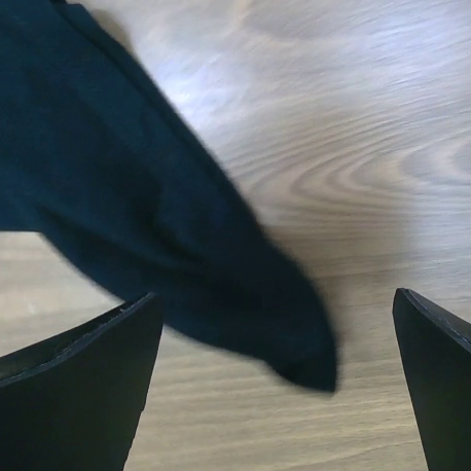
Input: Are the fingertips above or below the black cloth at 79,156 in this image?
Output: below
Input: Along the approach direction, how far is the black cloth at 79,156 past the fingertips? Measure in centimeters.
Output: 6.4 centimeters
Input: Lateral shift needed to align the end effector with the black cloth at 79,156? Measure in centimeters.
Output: 8.8 centimeters to the left
